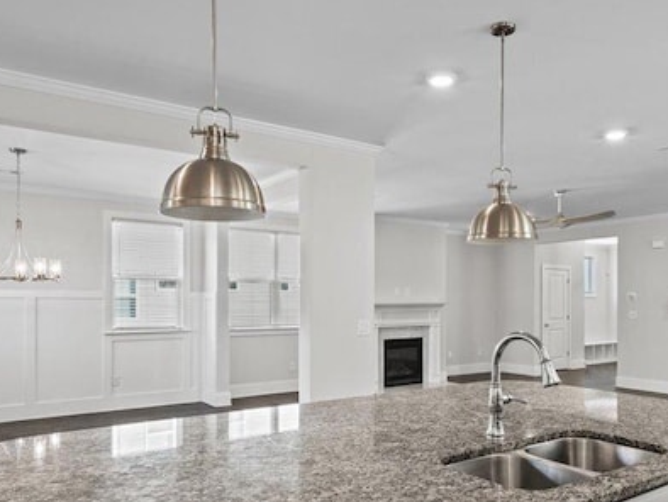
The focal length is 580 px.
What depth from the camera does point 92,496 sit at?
1496 millimetres

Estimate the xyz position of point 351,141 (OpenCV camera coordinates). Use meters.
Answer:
(0.15, -0.84, 4.66)

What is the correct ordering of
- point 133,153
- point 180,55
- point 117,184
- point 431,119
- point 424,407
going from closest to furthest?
point 424,407 < point 180,55 < point 431,119 < point 133,153 < point 117,184

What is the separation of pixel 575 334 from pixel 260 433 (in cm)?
981

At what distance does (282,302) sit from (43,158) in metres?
3.72

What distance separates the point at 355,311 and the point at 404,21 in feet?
7.90

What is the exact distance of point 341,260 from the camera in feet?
15.0

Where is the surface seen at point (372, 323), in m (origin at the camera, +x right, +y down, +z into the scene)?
(0.32, 0.59, 4.67)

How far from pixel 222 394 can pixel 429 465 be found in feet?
20.7

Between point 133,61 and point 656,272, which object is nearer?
point 133,61

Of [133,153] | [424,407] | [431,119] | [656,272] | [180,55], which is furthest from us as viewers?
[656,272]

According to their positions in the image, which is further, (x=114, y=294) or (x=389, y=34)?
(x=114, y=294)

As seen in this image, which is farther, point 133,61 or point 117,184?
point 117,184

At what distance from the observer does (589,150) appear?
191 inches

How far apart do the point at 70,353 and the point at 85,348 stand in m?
0.17

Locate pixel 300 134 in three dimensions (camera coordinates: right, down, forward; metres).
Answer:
(-0.23, -0.85, 4.46)

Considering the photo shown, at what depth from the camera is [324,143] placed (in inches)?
181

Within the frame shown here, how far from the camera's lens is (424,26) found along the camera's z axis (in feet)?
9.14

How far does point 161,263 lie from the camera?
7.97m

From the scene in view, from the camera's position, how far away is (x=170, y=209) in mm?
1982

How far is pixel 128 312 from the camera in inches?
302

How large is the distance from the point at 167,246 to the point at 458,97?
5334 mm

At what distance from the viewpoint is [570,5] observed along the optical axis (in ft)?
8.35
